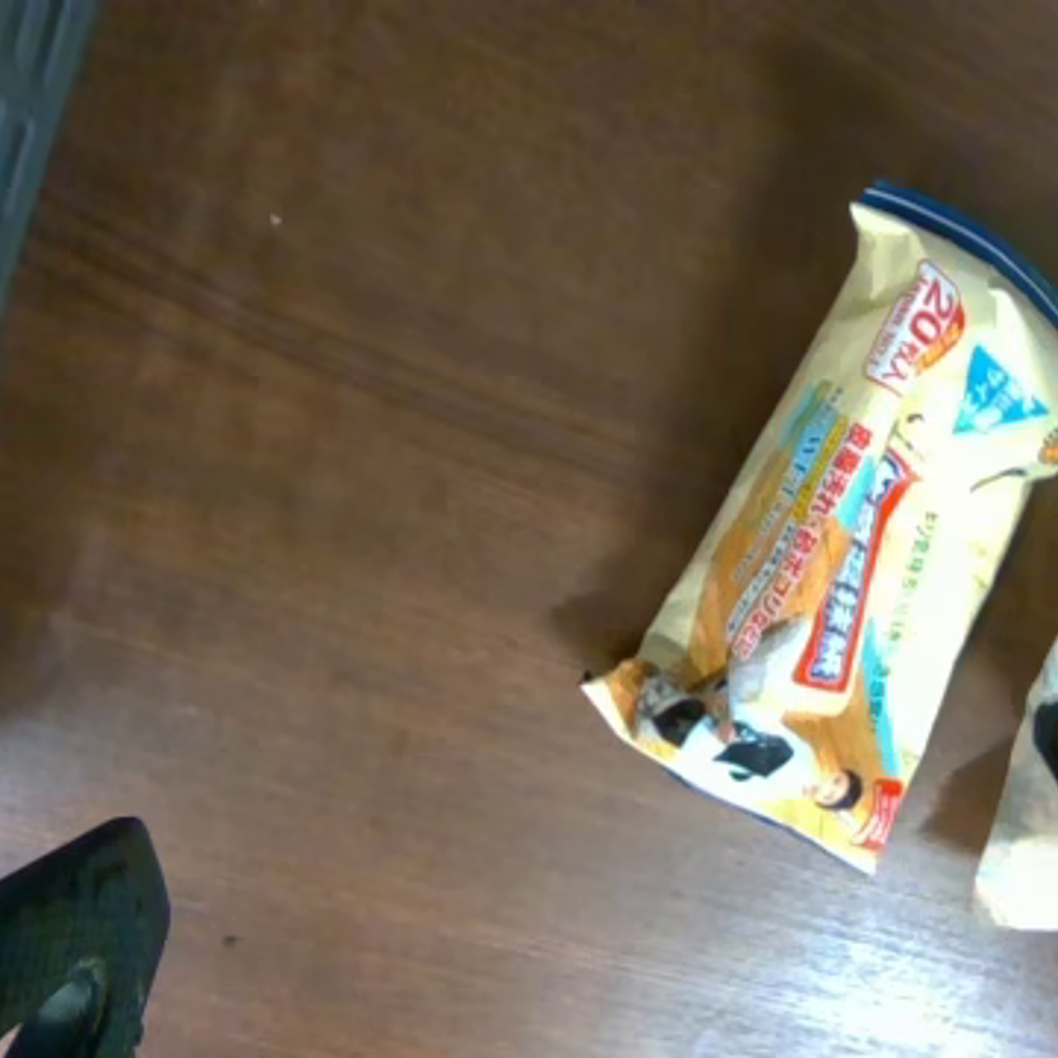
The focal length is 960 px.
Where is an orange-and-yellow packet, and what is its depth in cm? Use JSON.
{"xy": [959, 392], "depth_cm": 30.6}
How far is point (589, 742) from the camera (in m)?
0.348
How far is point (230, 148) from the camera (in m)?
0.298
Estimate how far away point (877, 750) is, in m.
0.333
